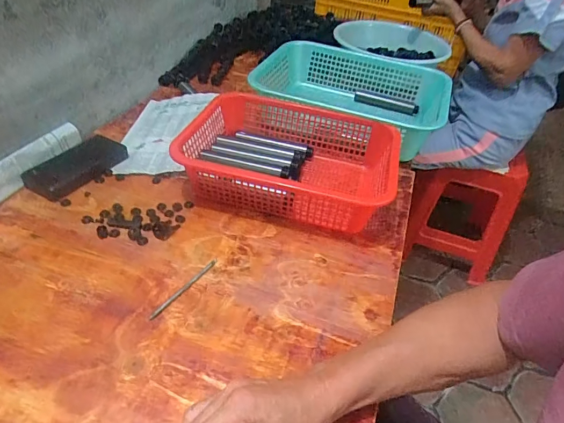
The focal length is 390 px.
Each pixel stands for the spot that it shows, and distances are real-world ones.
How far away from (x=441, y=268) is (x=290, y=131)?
0.90 m

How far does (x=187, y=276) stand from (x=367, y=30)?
0.77m

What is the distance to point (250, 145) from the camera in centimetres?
68.1

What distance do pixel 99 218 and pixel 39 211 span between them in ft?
0.29

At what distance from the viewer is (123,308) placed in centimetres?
46.5

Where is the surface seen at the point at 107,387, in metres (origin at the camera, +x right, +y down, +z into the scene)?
(-0.178, 0.180, 0.399)

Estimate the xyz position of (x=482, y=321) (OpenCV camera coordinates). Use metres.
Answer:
(0.199, 0.110, 0.388)

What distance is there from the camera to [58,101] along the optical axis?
0.66 metres

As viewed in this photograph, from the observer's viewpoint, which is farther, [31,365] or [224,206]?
[224,206]

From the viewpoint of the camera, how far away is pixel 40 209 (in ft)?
1.89

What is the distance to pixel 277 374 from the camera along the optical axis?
0.43m

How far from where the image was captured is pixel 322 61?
2.980 ft

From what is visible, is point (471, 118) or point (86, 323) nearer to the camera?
point (86, 323)

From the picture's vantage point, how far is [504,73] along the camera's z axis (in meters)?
0.93

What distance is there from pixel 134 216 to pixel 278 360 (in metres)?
0.30

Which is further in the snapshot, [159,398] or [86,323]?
[86,323]

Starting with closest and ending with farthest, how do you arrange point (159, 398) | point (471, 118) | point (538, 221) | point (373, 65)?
point (159, 398)
point (373, 65)
point (471, 118)
point (538, 221)

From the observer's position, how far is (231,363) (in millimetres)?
430

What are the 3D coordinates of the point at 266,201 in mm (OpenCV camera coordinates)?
(-24, -16, 585)

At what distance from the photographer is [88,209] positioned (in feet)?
1.93

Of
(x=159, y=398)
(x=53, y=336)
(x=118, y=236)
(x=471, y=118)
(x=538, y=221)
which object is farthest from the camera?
(x=538, y=221)

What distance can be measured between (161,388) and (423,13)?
3.290 feet

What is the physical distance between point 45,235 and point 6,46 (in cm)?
27.5
